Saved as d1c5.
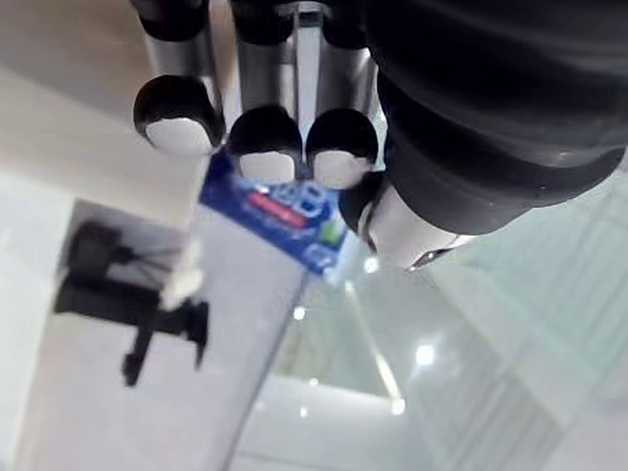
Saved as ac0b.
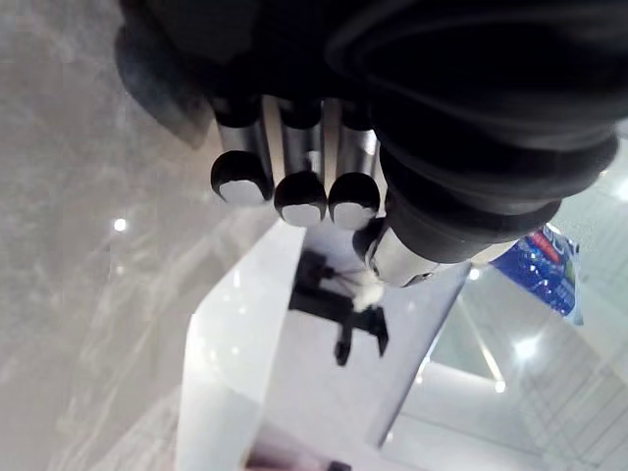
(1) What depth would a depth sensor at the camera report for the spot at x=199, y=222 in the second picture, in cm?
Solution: 9.6
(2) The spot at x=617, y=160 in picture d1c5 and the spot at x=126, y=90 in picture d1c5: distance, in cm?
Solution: 13.8
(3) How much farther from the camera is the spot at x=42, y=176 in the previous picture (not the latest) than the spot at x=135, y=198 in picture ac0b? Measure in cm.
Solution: 8.5
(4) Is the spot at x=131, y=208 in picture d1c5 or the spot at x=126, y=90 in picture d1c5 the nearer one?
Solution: spot at x=126, y=90 in picture d1c5
